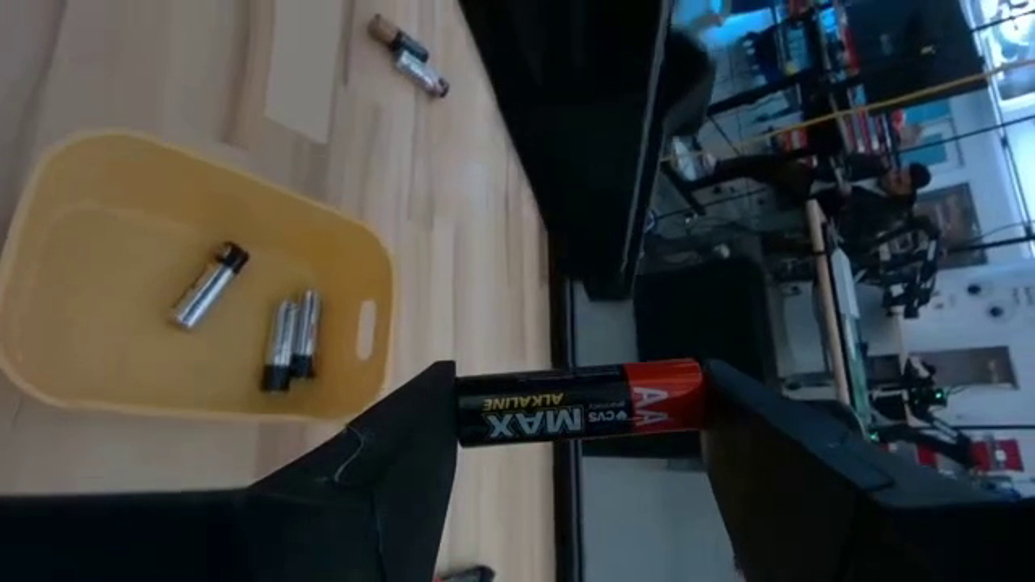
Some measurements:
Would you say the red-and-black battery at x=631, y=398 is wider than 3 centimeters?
no
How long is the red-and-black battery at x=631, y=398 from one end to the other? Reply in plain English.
A ruler laid along the red-and-black battery at x=631, y=398 would read about 4.5 centimeters.
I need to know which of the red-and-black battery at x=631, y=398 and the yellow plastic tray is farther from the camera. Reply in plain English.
Between the red-and-black battery at x=631, y=398 and the yellow plastic tray, the greater distance from the camera belongs to the yellow plastic tray.
